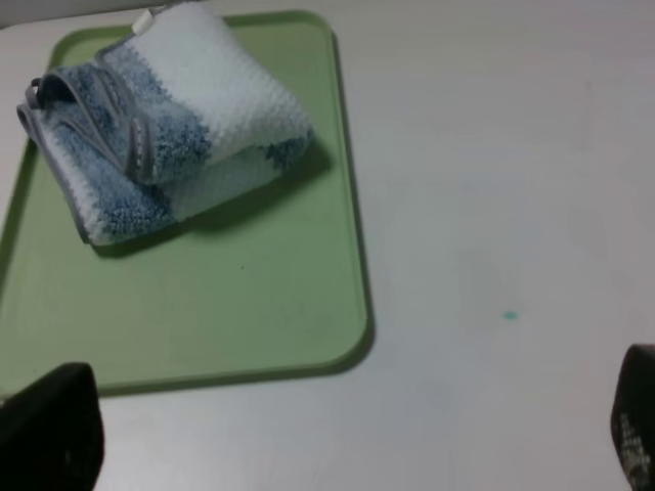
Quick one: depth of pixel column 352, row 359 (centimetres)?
39.5 cm
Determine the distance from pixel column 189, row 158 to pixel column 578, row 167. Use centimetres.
29.3 cm
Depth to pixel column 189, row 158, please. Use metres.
0.415 m
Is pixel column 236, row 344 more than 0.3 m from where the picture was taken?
yes
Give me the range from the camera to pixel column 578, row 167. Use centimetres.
48.3 cm
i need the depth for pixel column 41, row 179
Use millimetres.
491 mm
